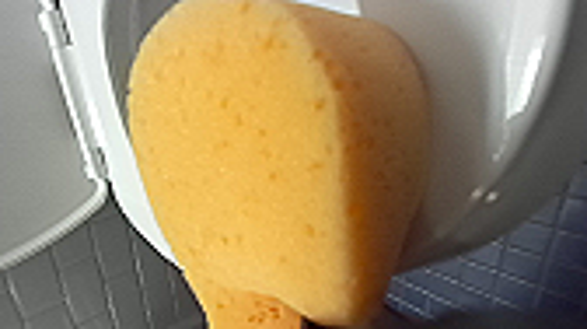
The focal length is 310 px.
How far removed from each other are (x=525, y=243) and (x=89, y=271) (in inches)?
34.87

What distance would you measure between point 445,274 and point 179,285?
0.717m

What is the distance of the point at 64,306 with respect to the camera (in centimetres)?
69.4

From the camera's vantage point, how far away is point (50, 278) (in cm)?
66.5

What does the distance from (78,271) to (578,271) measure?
3.099ft

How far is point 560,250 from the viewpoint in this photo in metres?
0.445

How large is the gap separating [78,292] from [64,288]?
0.033 metres

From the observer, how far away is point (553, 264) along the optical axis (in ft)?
1.495

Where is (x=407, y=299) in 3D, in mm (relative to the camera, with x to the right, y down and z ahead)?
(261, 282, 651)

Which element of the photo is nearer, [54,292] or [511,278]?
[511,278]

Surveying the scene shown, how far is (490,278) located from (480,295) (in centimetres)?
4.4

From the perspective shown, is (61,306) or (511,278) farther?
(61,306)

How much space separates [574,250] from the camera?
43.4 centimetres

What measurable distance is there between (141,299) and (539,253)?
0.893 m

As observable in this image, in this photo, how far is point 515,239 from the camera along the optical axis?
48.4 cm

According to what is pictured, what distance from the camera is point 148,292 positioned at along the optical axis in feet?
2.758

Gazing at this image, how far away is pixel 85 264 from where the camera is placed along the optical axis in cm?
71.1

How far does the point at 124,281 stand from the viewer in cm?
78.5

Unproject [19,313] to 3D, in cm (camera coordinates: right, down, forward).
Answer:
(-55.7, 30.5, 63.3)

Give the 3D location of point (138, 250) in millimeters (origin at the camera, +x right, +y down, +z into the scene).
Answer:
(-385, 217, 797)
